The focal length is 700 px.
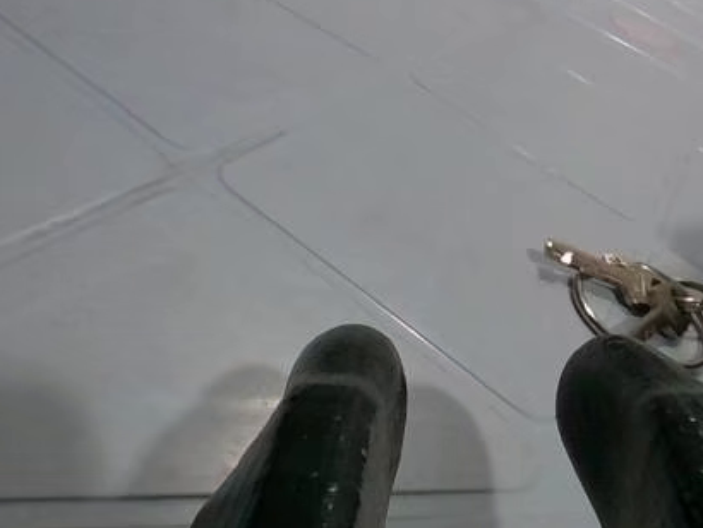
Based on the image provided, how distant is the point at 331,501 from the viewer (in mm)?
64

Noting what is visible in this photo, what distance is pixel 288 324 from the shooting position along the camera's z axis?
144mm

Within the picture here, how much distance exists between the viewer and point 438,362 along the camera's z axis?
14.5 cm

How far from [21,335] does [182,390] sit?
0.028 metres

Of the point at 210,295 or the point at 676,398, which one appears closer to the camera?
the point at 676,398

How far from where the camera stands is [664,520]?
0.207ft

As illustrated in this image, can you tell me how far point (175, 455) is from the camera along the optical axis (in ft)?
0.368

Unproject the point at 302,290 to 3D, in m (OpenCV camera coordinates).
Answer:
(-0.010, 0.006, 0.153)

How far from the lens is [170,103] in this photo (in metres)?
0.205

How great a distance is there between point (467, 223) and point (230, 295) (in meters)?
0.076

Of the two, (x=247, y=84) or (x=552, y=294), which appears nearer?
(x=552, y=294)

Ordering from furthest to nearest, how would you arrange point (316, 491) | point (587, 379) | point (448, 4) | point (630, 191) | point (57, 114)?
point (448, 4) → point (630, 191) → point (57, 114) → point (587, 379) → point (316, 491)

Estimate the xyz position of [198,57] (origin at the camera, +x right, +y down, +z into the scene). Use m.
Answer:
(-0.048, -0.066, 0.236)

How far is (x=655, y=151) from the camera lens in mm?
284

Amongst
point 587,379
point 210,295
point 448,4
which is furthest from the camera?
point 448,4

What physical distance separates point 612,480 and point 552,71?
28.7 centimetres

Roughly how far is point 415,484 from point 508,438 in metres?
0.024

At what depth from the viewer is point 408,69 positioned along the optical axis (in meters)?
0.279

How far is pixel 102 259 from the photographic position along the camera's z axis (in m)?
0.145

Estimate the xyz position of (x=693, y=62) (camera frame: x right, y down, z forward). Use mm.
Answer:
(221, -131, 433)

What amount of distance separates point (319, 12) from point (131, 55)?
10.6cm

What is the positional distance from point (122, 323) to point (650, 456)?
97 millimetres
